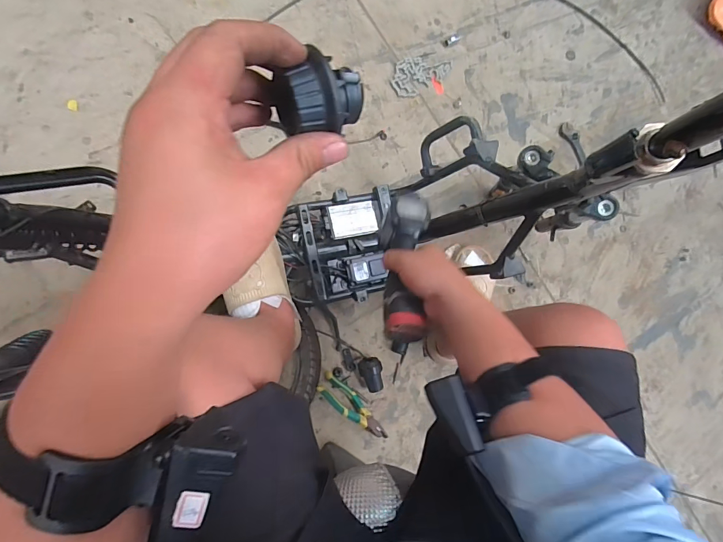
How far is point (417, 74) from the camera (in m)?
0.985
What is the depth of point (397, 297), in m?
0.468
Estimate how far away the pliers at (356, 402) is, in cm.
84.3
